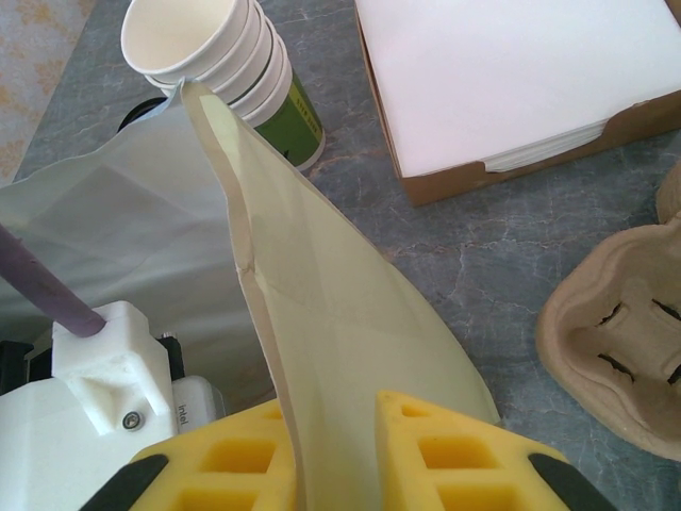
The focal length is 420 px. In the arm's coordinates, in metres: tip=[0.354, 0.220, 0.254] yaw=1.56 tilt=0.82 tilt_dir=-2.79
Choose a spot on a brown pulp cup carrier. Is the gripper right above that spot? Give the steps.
Brown pulp cup carrier: pixel (609, 330)
Going straight down, the gripper lands at: (346, 408)
Offset right in the image ≈ 0.096 m
Offset up in the image ≈ 0.036 m
Image right, in the arm's axes = (cos(yaw), sin(yaw)) = (cos(1.56), sin(1.56)) = (0.011, 1.000)
Image up, in the arm's axes = (-sin(yaw), cos(yaw)) = (-1.000, 0.011)
Move = offset right × image right + offset up × image up = 0.096 × (0.011, 1.000) + 0.036 × (-1.000, 0.011) = (-0.035, 0.096) m
Target = tip + move = (0.354, 0.220) + (-0.035, 0.096) = (0.319, 0.316) m
Distance to move = √((-0.035)² + 0.096²) = 0.102 m
Lined up (within 0.02 m)? 0.102 ≥ 0.02, so no
